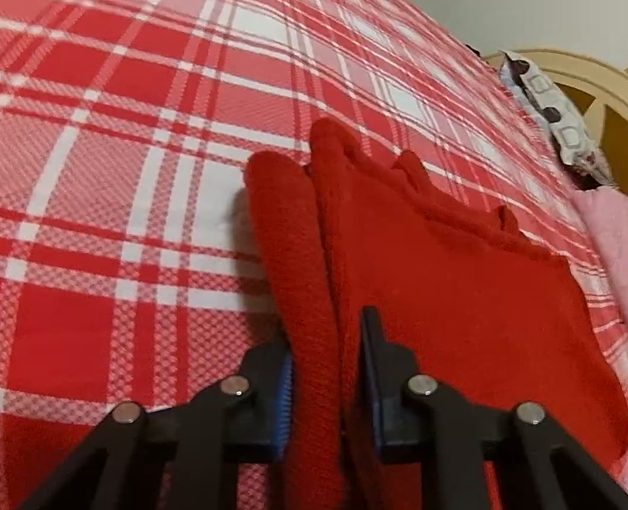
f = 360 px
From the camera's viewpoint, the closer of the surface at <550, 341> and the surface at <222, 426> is the surface at <222, 426>.
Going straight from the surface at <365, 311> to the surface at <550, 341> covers eight inches.
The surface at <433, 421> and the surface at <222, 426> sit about two inches from each other.
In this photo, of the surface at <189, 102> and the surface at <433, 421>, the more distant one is the surface at <189, 102>.
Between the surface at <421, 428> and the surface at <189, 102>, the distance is six inches.
